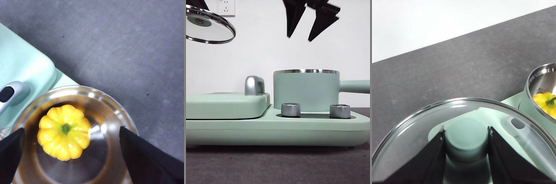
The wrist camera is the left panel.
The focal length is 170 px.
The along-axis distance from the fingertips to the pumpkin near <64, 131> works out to 98 millimetres.
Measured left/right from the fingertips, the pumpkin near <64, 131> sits 11 millimetres left.
